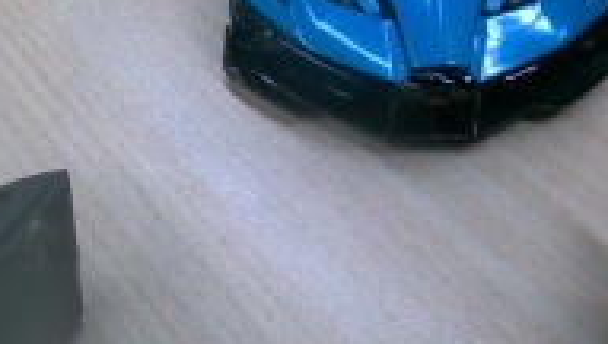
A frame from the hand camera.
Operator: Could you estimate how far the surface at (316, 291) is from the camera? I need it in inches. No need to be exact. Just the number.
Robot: 4
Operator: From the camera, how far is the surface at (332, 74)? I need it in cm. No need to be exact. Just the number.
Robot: 11
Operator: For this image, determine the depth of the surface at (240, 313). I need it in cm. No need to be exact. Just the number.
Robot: 10
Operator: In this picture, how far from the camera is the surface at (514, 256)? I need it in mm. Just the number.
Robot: 106
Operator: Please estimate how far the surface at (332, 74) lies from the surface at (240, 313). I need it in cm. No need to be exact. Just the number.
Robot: 4
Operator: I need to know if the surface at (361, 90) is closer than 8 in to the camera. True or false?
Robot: true
